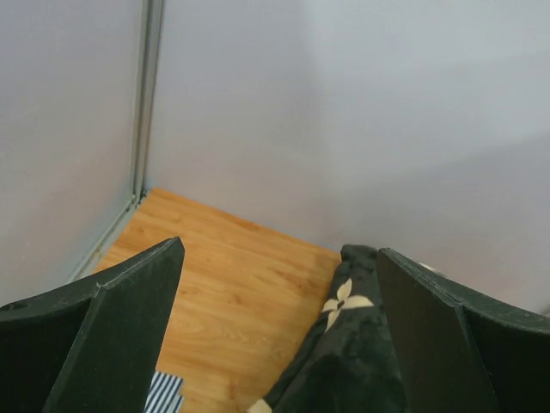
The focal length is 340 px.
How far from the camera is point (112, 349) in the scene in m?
0.090

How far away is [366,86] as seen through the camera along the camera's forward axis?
2.109 ft

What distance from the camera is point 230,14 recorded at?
0.592 m

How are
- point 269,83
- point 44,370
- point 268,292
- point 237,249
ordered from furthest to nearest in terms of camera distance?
1. point 237,249
2. point 268,292
3. point 269,83
4. point 44,370

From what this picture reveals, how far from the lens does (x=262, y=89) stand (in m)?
0.672

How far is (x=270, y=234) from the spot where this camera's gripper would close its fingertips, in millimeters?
739

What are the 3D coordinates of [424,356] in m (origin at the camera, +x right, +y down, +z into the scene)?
(0.043, 0.044, 0.100)

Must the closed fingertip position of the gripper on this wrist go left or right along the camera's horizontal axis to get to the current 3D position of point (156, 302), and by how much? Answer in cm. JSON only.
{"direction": "left", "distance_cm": 4.4}

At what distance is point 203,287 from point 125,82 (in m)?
0.427

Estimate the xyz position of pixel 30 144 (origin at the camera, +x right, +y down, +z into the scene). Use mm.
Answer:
(-314, -81, 417)

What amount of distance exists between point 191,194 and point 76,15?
497mm

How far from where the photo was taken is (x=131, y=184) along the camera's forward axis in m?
0.830

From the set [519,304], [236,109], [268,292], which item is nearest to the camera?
[236,109]

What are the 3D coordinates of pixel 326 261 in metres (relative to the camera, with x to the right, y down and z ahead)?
(0.121, 0.138, 0.885)

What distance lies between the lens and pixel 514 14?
1.773ft

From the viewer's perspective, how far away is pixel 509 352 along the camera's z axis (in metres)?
0.063

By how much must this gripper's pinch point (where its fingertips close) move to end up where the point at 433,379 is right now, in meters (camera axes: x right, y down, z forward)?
(0.044, 0.029, -0.056)

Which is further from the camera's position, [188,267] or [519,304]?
[519,304]

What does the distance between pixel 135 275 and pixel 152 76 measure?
0.669 meters

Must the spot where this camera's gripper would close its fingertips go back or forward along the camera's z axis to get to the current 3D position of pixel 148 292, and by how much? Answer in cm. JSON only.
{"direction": "back", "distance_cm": 3.7}

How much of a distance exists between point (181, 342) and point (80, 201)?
12.33 inches

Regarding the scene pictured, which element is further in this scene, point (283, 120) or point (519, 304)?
point (519, 304)

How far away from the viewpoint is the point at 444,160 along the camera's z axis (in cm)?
71.9

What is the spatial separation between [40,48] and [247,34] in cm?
34.4

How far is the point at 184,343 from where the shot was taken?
0.611 metres

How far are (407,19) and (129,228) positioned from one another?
690 millimetres

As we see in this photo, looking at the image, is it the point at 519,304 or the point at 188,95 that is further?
the point at 519,304
